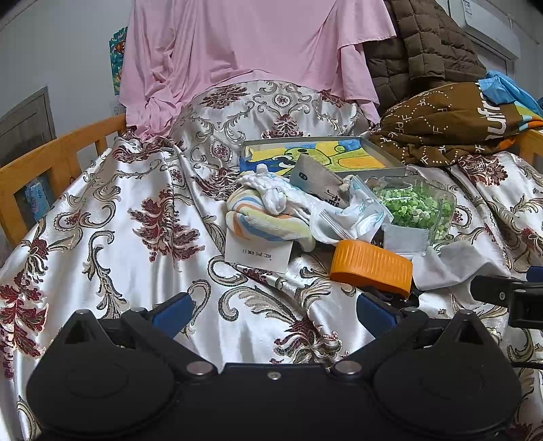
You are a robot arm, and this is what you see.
Operator: Need depth of the spot at pixel column 323, row 218 from the camera.
Robot: 0.287 metres.
Operator: Need depth of the spot at pixel column 226, row 111 from the camera.
Robot: 0.687 metres.
Operator: Need depth of the spot at pixel column 219, row 150 from the camera.
Robot: 0.616 metres.
Operator: Need depth of the spot at pixel column 345, row 92 from the camera.
Robot: 0.815 metres.
Operator: Need depth of the spot at pixel column 247, row 95 from the camera.
Robot: 0.731 metres.
Operator: Need depth of the spot at pixel column 360, row 216 from the camera.
Robot: 0.272 metres.
Operator: Estimate the distance that separates the spot at pixel column 219, row 150 and the spot at pixel column 247, row 95.
Robot: 0.264 metres.
